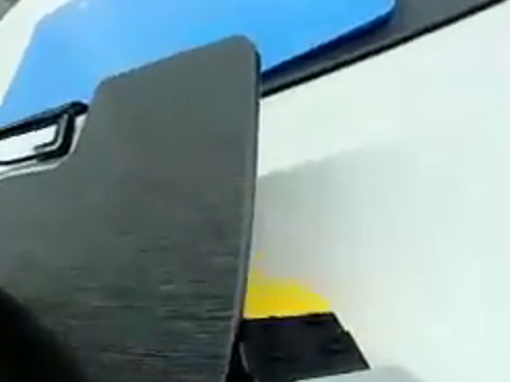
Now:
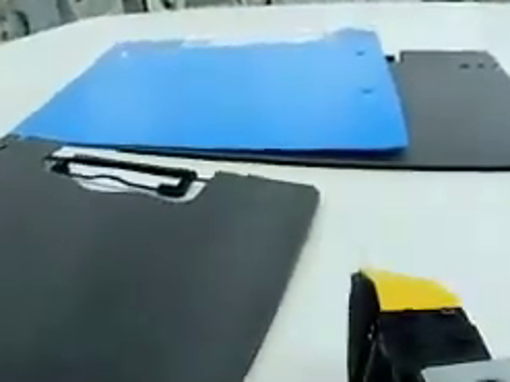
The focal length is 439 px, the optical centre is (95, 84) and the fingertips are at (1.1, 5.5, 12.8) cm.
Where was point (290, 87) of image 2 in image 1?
out of view
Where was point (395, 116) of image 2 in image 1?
out of view
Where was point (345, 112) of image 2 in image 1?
out of view
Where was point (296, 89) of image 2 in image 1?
out of view
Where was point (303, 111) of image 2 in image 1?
[264, 8]
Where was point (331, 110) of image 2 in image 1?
out of view
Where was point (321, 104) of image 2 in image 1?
out of view
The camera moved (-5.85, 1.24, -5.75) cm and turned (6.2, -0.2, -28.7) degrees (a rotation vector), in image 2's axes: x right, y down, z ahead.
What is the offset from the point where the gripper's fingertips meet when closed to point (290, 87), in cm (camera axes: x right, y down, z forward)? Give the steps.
Match in image 1: out of view, so can't triangulate
Depth by eye ≈ 33.6 cm
Right of the camera ≈ 15.9 cm
Down from the camera ≈ 0.2 cm
From the fingertips = (right, down, depth) − fingertips = (15.9, 0.2, 33.6) − (1.1, 5.5, 12.8) = (14.8, -5.3, 20.8) cm
Between the fingers? no
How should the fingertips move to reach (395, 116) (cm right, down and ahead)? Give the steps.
Match in image 1: out of view, so can't triangulate
Depth by eye ≈ 25.2 cm
Right of the camera ≈ 20.7 cm
Down from the camera ≈ 2.2 cm
From the fingertips = (right, down, depth) − fingertips = (20.7, 2.2, 25.2) − (1.1, 5.5, 12.8) = (19.6, -3.3, 12.4) cm
Between the fingers? no
